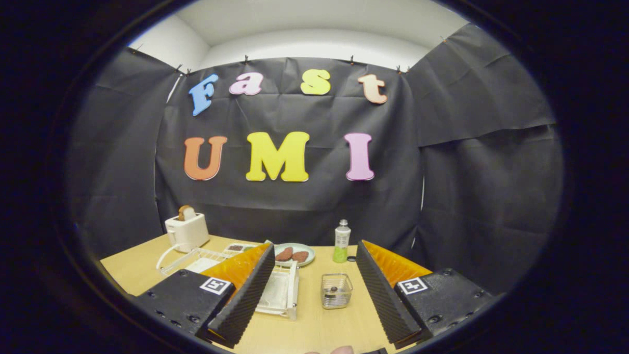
the white dish rack at 281,293 depth - 36cm
depth of pixel 273,205 - 91cm
the white toaster at 187,232–the white dish rack at 281,293 distance - 51cm
